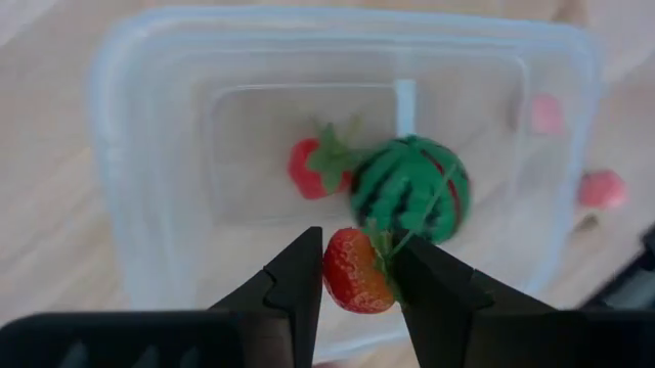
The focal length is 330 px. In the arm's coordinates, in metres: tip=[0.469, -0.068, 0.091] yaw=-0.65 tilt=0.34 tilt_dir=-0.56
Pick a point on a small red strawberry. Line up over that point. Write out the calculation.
Small red strawberry: pixel (355, 270)
Where the gripper would land: (360, 244)
Offset right in the picture ~ -0.008 m
Offset up in the picture ~ 0.000 m
Picture right, in the arm's axes = (cos(yaw), sin(yaw)) = (cos(-0.65), sin(-0.65)) = (0.796, -0.605)
Picture up, in the arm's axes = (-sin(yaw), cos(yaw)) = (0.605, 0.796)
Move = offset right * picture right + offset up * picture up = -0.008 * (0.796, -0.605) + 0.000 * (0.605, 0.796) = (-0.006, 0.005) m
Target = tip + move = (0.469, -0.068) + (-0.006, 0.005) = (0.463, -0.063) m
Distance to move = sqrt((-0.006)**2 + 0.005**2) = 0.008 m
Lined up before moving (within 0.02 m)? 0.008 < 0.02, so yes
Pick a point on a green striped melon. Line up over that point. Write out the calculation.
Green striped melon: pixel (409, 200)
Where the gripper would land: (360, 244)
Offset right in the picture ~ 0.041 m
Offset up in the picture ~ -0.003 m
Picture right, in the arm's axes = (cos(yaw), sin(yaw)) = (cos(-0.65), sin(-0.65)) = (0.796, -0.605)
Picture up, in the arm's axes = (-sin(yaw), cos(yaw)) = (0.605, 0.796)
Move = offset right * picture right + offset up * picture up = 0.041 * (0.796, -0.605) + (-0.003) * (0.605, 0.796) = (0.031, -0.027) m
Target = tip + move = (0.469, -0.068) + (0.031, -0.027) = (0.500, -0.095) m
Distance to move = sqrt(0.031**2 + (-0.027)**2) = 0.041 m
Lined up before moving (within 0.02 m)? 0.041 >= 0.02, so no
